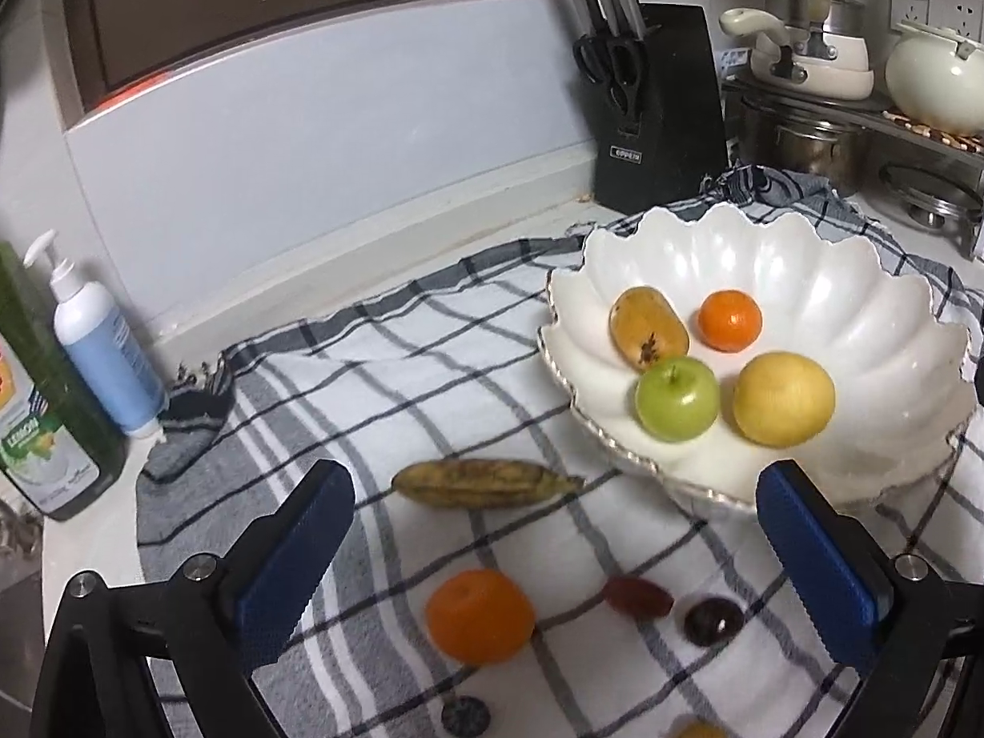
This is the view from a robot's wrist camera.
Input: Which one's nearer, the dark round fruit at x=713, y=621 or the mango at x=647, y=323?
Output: the dark round fruit
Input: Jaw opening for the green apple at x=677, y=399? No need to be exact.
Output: approx. 0.05 m
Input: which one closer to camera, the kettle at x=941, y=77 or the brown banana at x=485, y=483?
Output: the brown banana
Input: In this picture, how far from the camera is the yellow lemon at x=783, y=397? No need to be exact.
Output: approx. 0.24 m
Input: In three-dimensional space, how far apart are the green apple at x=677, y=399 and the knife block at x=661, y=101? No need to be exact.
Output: approx. 0.32 m
